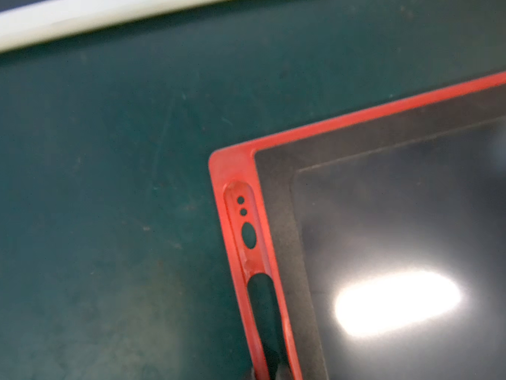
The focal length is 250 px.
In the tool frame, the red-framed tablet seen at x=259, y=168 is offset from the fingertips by 0 cm to the left, 7 cm up and 2 cm forward.
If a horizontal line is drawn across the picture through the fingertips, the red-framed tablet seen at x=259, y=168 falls above it.
